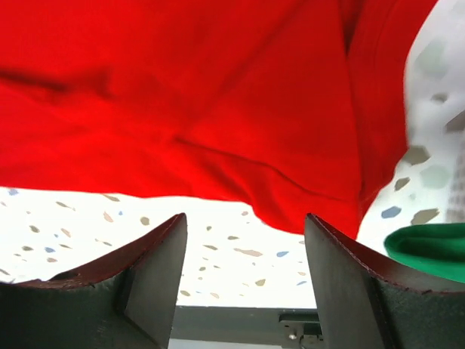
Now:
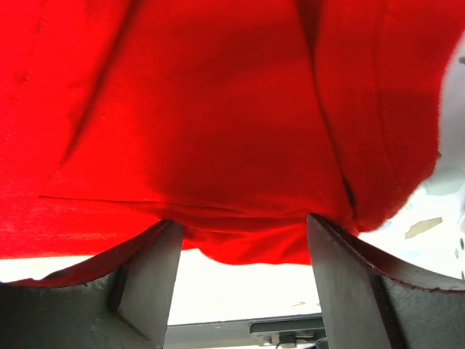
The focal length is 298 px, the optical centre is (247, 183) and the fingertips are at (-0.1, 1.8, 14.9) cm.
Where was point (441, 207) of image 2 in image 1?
[435, 200]
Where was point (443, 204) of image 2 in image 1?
[436, 197]
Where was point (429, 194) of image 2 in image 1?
[424, 187]
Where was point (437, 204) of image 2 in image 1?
[431, 197]
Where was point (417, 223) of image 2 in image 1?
[418, 212]
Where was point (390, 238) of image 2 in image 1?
[397, 224]
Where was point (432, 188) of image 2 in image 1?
[426, 182]
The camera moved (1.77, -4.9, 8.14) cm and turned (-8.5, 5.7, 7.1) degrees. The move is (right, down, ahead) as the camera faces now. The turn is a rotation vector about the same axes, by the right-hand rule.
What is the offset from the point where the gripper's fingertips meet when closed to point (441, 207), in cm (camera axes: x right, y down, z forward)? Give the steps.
Same point in image 1: (435, 200)
Lens distortion: small
With the camera's turn undone = (435, 200) rotated by (8.5, -5.7, -7.1) degrees = (395, 136)
Shift in y = 136 - 207 = -71 px
Pixels from centre = 136 - 183 = -47 px
Depth = (focal length * move down - pixels from centre * move ahead) / shift = (298 * (-4.9) - (-47) * 8.14) / (-71) = (-1460.2 - (-382.58)) / (-71) = -1077.62 / (-71) = 15.2 cm
Right of the camera = (x - centre x) * depth / focal length = (441 - 247) * 15.2 / 298 = 9.9 cm
Down from the camera = (y - centre y) * depth / focal length = (207 - 183) * 15.2 / 298 = 1.2 cm
From the fingertips = (right, down, depth) - fingertips = (9.9, 1.2, 15.2) - (-0.1, 1.8, 14.9) = (10.0, -0.6, 0.3) cm
Between the fingers? no
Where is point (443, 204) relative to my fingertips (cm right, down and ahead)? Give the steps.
Same point in image 1: (436, 197)
Lens distortion: small
With the camera's turn undone = (436, 197) rotated by (8.5, -5.7, -7.1) degrees = (396, 133)
Shift in y = 133 - 204 = -71 px
Pixels from centre = 133 - 183 = -50 px
Depth = (focal length * move down - pixels from centre * move ahead) / shift = (298 * (-4.9) - (-50) * 8.14) / (-71) = (-1460.2 - (-407)) / (-71) = -1053.2 / (-71) = 14.8 cm
Right of the camera: about 9.9 cm
Down from the camera: about 1.1 cm
From the fingertips = (right, down, depth) - fingertips = (9.9, 1.1, 14.8) - (-0.1, 1.8, 14.9) = (10.0, -0.7, -0.1) cm
Between the fingers? no
